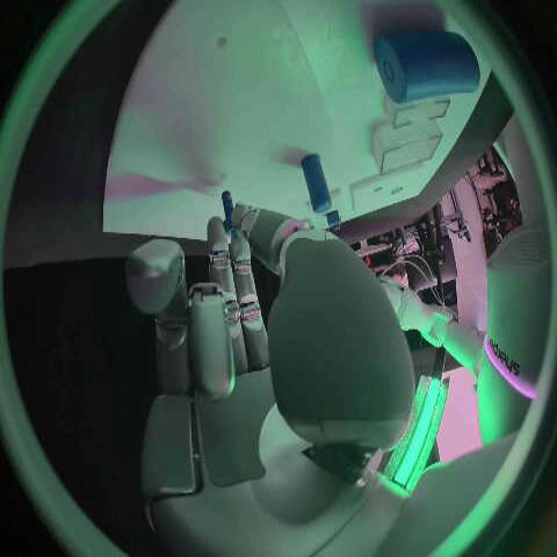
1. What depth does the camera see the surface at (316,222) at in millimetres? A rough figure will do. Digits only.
295
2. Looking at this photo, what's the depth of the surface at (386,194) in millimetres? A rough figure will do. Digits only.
215
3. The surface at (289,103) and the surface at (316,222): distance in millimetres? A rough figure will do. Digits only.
232
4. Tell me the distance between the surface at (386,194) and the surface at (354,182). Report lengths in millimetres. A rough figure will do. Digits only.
94
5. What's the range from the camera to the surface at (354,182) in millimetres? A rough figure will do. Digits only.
181
